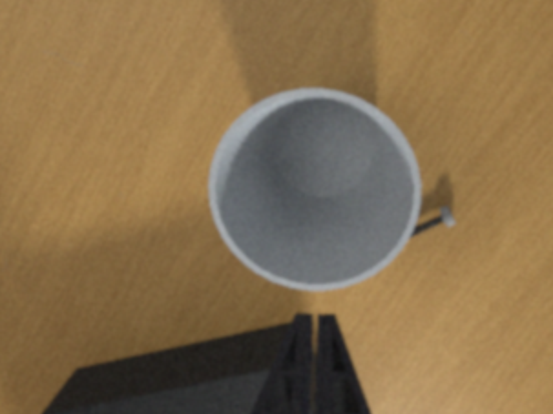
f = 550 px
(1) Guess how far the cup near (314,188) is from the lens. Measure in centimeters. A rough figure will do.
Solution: 31 cm
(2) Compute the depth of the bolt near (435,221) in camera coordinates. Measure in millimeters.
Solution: 309 mm
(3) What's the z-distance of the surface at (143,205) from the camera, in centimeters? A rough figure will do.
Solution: 34 cm
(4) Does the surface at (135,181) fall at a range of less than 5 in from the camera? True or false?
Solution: false
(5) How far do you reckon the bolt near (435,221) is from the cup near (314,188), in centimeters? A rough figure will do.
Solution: 7 cm
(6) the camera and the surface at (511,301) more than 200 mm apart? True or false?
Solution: true
